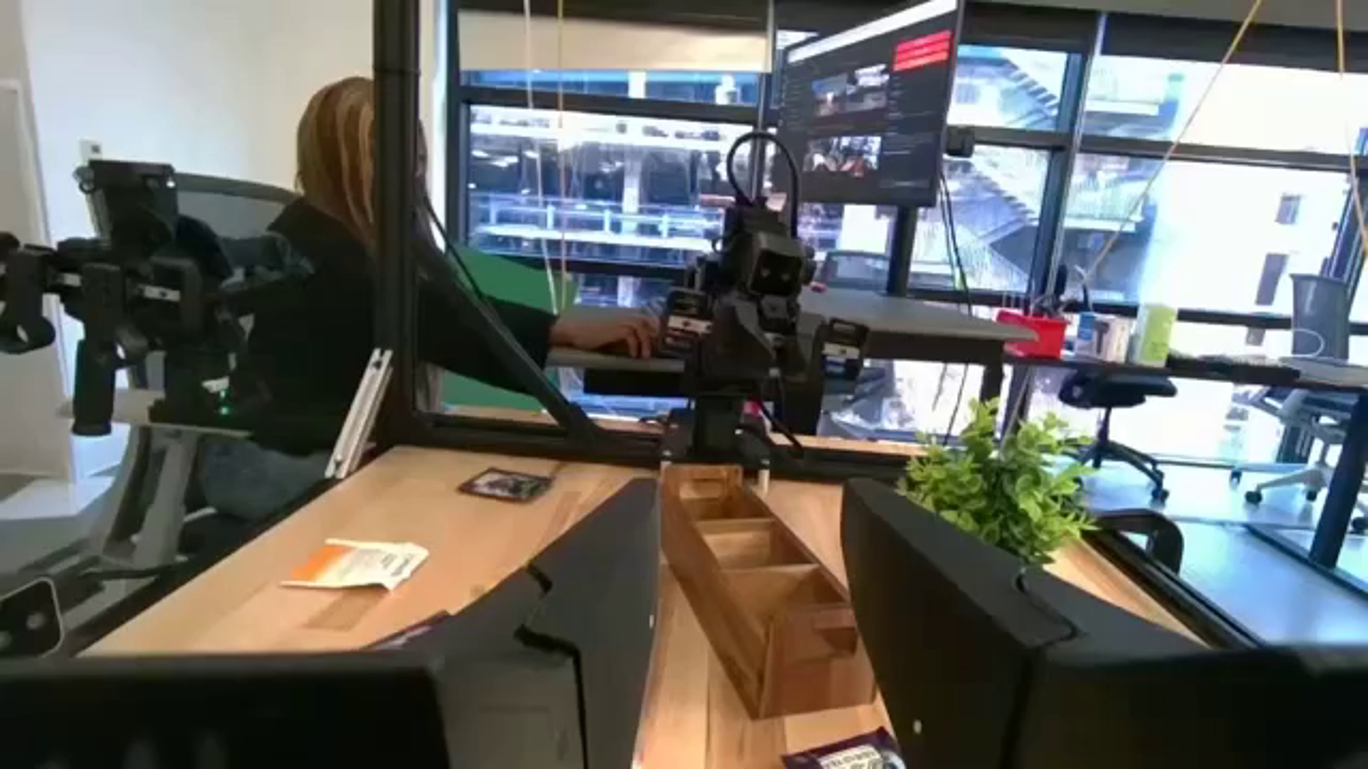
I'm about to grab the wooden divided tray at pixel (749, 588). How wide is it (centimetres)?
Answer:
The wooden divided tray at pixel (749, 588): about 8.7 cm.
What's the spatial distance between the small green plant at pixel (990, 483) and the wooden divided tray at pixel (749, 588) (centimetres)?
Answer:
Around 16.8 cm.
At what distance from the camera does the wooden divided tray at pixel (749, 588) appear (centimetres)?
Answer:
Approximately 45.4 cm.
